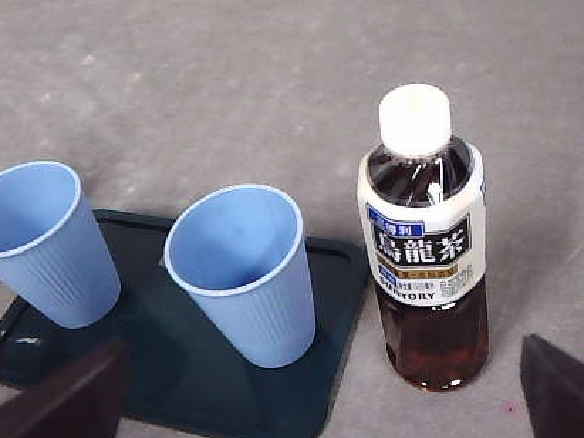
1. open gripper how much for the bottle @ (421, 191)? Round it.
6 centimeters
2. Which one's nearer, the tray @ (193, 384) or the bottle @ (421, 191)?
The bottle
